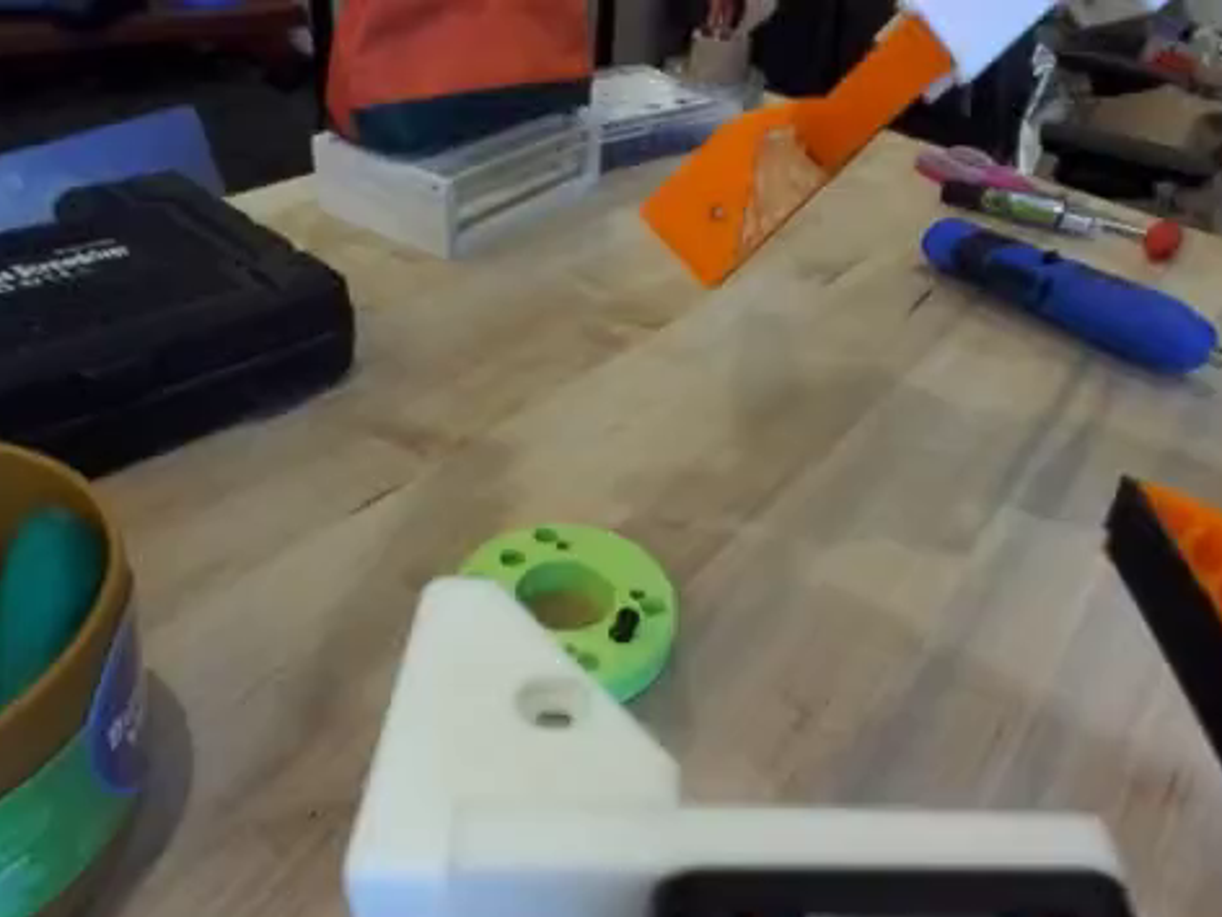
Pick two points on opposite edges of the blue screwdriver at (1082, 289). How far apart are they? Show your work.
Actual span ≈ 4.2 cm
Endpoints: (1067, 328), (1091, 268)
Span in the image = √((1091 − 1067)² + (328 − 268)²) = 65 px
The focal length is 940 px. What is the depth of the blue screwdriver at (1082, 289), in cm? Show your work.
Depth = focal length × actual span ÷ span in the image = 940 × 4.2 ÷ 65 = 60.7 cm
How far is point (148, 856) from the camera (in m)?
0.284
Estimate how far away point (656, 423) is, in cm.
49.8
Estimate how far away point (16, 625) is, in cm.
24.0
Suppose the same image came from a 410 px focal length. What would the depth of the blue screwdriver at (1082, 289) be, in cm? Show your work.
Depth = focal length × actual span ÷ span in the image = 410 × 4.2 ÷ 65 = 26.5 cm
